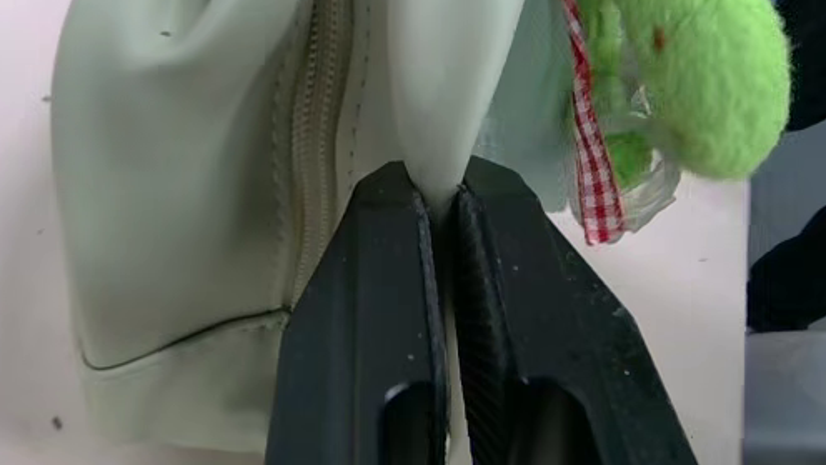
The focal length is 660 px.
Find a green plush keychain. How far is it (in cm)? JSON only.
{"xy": [680, 15], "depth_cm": 9.1}
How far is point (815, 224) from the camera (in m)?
0.942
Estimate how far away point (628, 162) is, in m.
0.119
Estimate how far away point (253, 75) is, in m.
0.096
